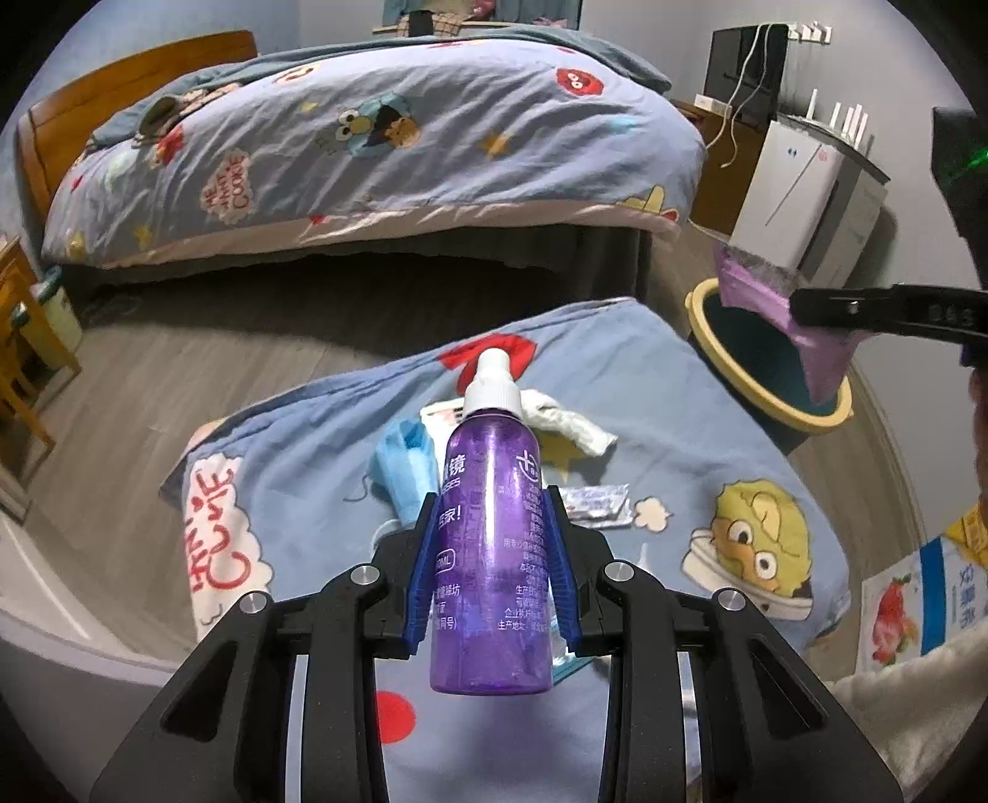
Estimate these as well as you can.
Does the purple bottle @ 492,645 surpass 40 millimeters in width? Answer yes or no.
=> no
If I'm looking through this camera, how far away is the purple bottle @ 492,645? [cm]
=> Close to 7.4 centimeters.
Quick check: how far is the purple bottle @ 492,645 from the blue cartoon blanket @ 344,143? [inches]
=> Around 26.3 inches, point to point.
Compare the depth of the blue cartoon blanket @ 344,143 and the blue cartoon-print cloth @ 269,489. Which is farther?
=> That's the blue cartoon blanket.
